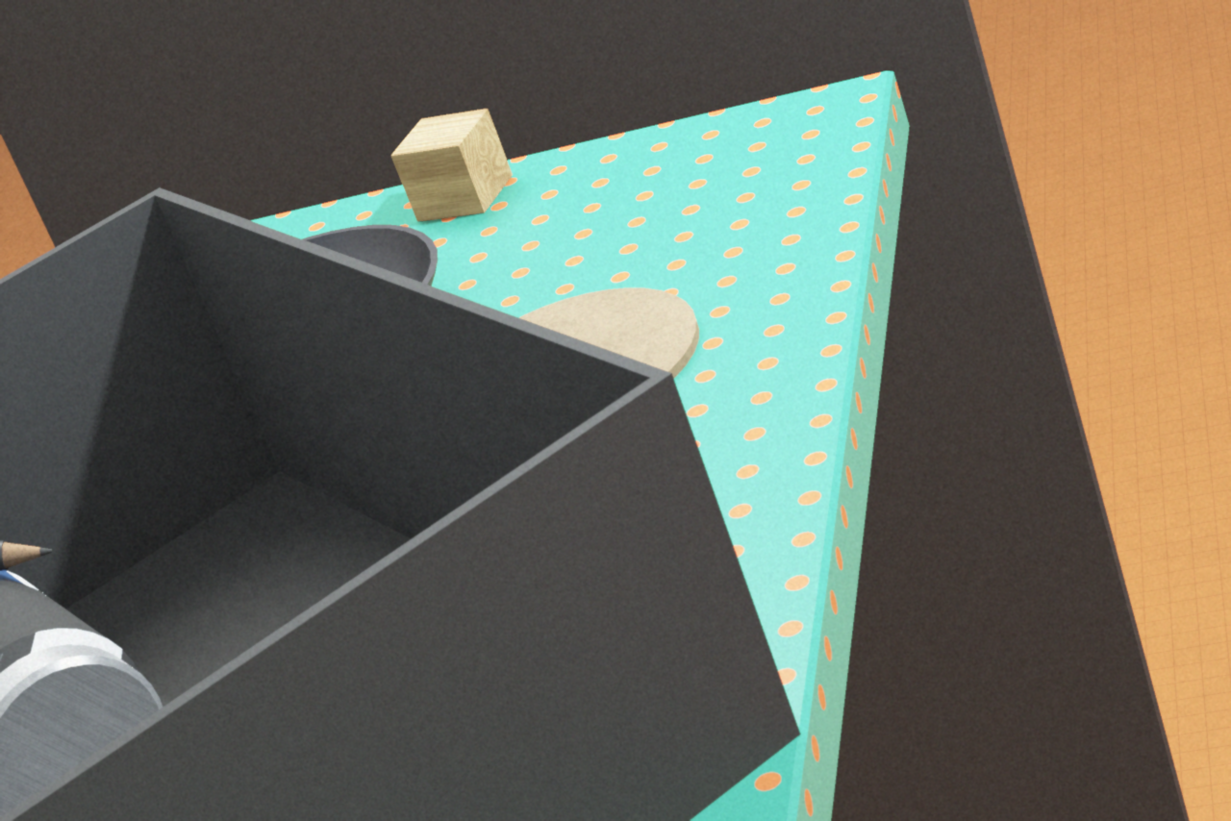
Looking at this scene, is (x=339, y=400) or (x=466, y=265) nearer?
(x=339, y=400)

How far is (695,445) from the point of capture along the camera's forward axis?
654 mm

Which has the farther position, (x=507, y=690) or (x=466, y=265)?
(x=466, y=265)

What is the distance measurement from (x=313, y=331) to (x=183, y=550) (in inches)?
4.81

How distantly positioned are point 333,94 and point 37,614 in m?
0.630

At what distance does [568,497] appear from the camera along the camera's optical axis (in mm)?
633

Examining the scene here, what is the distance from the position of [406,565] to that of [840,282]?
1.148ft

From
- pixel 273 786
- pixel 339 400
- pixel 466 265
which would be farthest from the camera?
pixel 466 265

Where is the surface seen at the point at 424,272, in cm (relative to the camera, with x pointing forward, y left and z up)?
(100.1, 7.6, 5.5)

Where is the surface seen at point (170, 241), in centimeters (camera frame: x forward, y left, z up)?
(88.1, 15.5, 5.9)

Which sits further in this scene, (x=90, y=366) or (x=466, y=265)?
(x=466, y=265)

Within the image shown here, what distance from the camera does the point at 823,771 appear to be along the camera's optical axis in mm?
712

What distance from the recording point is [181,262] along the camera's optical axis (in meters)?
0.886

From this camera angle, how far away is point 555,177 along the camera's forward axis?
1.088 metres

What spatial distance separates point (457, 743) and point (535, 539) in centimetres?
5.5

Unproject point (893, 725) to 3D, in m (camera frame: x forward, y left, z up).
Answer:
(1.517, -0.168, -0.190)

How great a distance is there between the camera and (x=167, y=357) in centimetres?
89.1

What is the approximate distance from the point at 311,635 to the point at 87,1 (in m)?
0.817

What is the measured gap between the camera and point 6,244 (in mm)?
3932

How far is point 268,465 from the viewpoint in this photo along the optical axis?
0.925 m

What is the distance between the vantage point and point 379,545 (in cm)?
85.8

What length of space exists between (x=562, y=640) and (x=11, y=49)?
2.704ft

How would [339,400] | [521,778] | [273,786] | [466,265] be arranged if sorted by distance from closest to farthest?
[273,786] < [521,778] < [339,400] < [466,265]
